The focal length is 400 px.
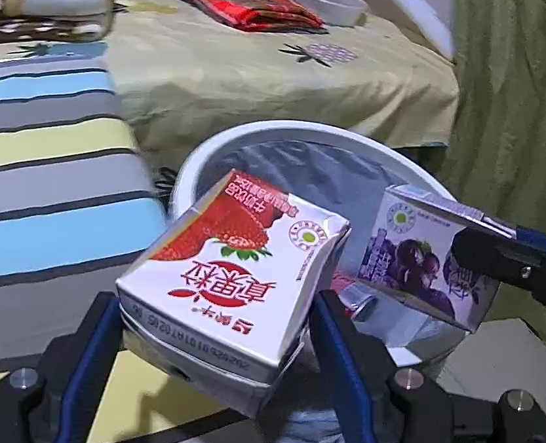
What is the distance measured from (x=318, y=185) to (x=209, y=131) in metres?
0.273

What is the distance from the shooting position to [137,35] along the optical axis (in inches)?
25.59

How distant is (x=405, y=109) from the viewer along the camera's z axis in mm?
819

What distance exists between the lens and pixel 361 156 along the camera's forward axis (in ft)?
1.239

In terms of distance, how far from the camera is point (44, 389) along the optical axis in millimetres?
70

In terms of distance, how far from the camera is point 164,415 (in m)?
0.161

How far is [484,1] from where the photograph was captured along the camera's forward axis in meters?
0.785

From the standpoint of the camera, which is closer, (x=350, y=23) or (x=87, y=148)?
(x=87, y=148)

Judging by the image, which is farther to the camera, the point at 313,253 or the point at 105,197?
the point at 105,197

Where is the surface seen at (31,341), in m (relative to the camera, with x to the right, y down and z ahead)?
(-0.114, 0.061, 0.164)

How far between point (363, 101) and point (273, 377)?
726mm

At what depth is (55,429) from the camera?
0.203 feet

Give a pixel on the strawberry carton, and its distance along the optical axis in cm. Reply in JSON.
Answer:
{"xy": [233, 268], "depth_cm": 11.9}

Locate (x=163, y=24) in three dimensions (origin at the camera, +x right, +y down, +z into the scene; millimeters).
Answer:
(-210, -395, 718)

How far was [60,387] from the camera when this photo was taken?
71mm

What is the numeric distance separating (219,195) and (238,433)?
108 millimetres

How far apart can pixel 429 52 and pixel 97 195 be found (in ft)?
3.261

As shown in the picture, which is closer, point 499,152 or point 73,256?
point 73,256
